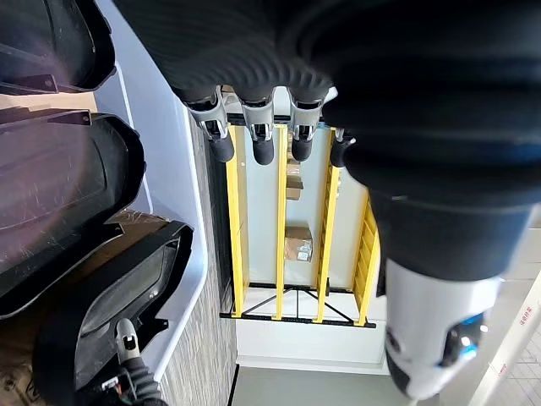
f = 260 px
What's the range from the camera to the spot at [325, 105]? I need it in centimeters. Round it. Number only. 7
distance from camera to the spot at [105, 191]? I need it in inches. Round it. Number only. 11
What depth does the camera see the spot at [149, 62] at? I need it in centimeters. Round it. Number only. 31
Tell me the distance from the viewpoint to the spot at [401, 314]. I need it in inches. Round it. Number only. 3
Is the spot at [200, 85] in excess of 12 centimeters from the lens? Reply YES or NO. NO
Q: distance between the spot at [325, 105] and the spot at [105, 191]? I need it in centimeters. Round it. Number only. 29
